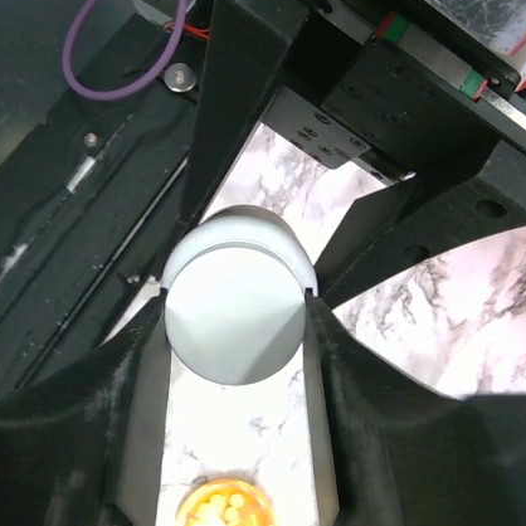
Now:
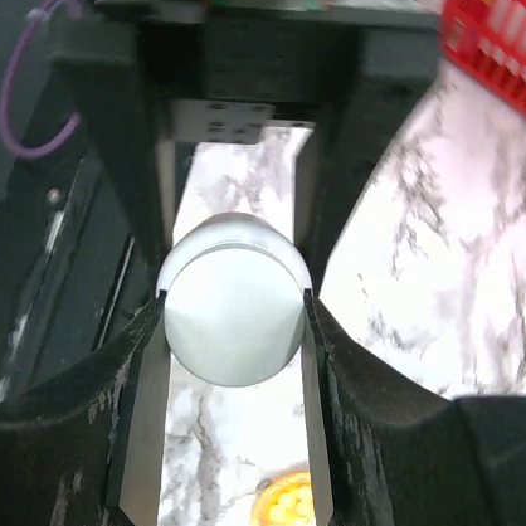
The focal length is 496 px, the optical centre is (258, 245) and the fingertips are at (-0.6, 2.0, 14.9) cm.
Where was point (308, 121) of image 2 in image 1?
[389, 178]
